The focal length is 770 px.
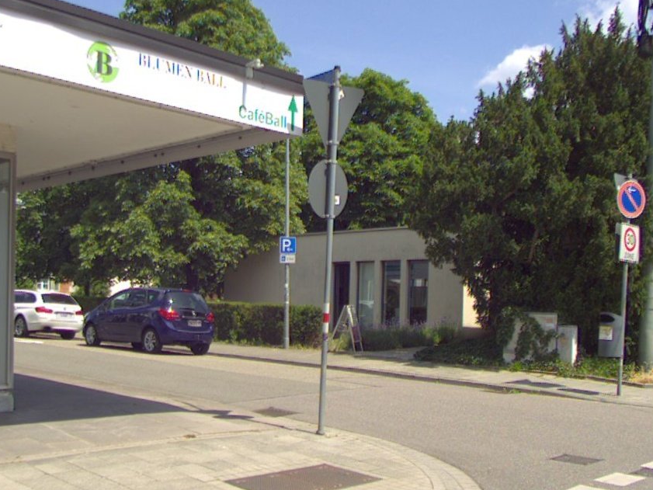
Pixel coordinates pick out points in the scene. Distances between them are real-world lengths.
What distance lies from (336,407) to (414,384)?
135 inches

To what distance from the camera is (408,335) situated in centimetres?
2059

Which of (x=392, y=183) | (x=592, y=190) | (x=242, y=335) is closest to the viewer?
(x=592, y=190)

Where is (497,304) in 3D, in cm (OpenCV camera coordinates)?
(364, 129, 1741)

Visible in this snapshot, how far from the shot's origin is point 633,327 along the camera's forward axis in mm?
16389

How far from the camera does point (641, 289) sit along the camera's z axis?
15905mm

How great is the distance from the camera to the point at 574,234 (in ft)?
65.2

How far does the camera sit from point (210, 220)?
2674 centimetres

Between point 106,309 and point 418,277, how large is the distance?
46.0 ft

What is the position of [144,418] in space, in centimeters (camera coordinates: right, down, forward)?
(-191, 175, 784)

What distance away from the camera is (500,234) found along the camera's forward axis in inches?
643

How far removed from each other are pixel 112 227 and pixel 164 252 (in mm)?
2081

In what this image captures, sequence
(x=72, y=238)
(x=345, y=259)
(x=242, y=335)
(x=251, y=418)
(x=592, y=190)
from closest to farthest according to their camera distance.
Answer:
(x=251, y=418), (x=592, y=190), (x=242, y=335), (x=345, y=259), (x=72, y=238)

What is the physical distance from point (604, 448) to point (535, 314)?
8396 mm

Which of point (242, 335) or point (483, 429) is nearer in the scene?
point (483, 429)

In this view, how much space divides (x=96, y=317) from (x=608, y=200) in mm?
12232

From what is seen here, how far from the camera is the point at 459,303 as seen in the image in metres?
22.9

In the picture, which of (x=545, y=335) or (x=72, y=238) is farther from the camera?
(x=72, y=238)

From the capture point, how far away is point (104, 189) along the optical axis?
2908 cm

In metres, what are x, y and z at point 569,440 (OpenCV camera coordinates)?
(2.49, 1.97, 8.31)

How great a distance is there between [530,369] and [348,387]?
4.98 metres

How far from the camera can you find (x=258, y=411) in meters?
9.09

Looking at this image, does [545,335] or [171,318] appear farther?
[171,318]
